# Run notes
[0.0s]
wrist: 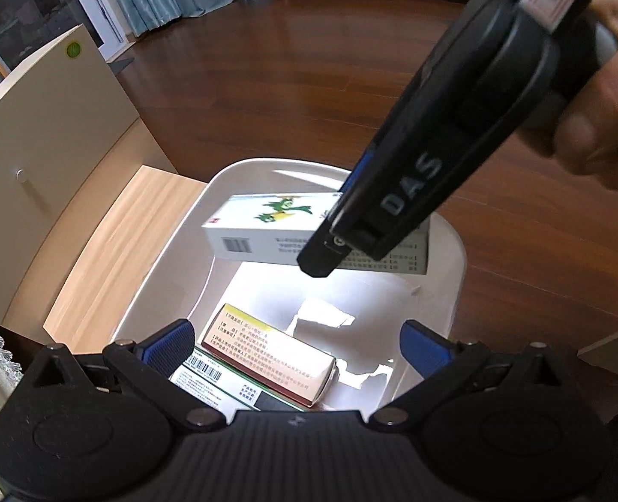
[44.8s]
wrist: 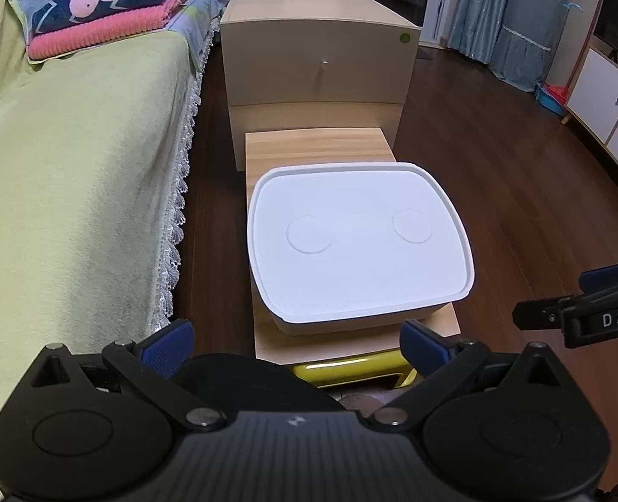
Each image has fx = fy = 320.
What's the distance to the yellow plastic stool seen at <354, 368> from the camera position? 437 millimetres
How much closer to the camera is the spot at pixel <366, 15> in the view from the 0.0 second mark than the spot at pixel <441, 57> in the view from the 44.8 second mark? 603 millimetres
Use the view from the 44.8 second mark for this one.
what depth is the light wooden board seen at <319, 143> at 645 millimetres
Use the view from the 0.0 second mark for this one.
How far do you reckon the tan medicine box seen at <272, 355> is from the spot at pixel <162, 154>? 408 millimetres
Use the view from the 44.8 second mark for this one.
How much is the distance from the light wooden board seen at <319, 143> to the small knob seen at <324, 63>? 171 millimetres
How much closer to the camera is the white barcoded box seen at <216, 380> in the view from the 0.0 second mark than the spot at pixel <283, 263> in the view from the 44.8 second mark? 134 millimetres
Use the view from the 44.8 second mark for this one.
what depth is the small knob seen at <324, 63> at 541 millimetres
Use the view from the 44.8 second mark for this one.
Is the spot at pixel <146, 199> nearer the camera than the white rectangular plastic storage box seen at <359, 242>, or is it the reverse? the white rectangular plastic storage box seen at <359, 242>
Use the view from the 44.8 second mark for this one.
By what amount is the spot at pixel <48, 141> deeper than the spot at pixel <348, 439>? 282 millimetres
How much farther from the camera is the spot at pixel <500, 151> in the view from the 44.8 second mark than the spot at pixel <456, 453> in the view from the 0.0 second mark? 1012 millimetres
